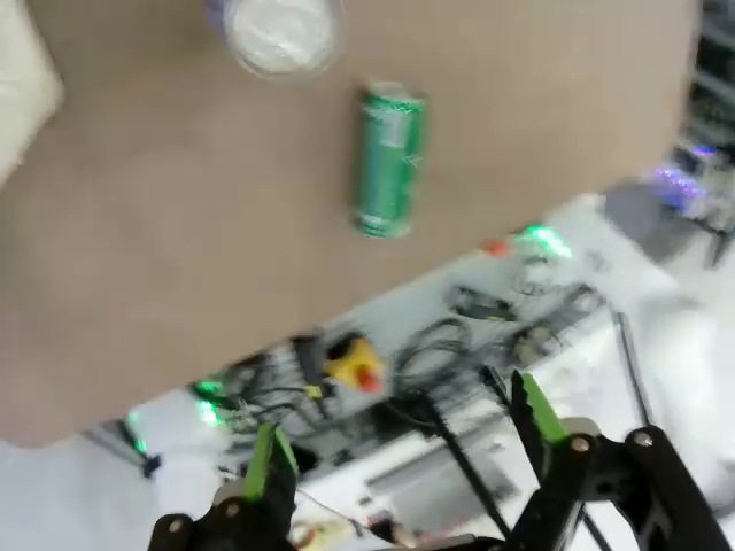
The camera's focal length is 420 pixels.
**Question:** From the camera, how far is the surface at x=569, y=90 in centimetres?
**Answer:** Estimated at 40.6 centimetres.

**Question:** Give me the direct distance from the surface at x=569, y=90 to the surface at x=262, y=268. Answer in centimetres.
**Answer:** About 39.7 centimetres apart.

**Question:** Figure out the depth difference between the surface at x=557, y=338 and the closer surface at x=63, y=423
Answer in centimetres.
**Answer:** It's 70.0 centimetres farther away.

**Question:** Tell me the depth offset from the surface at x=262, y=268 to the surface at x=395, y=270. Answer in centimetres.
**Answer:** The surface at x=395, y=270 sits 8.2 centimetres further back.

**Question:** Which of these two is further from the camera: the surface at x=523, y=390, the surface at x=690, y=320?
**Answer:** The surface at x=690, y=320.

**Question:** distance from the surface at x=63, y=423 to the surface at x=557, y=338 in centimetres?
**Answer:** Just about 119.9 centimetres.

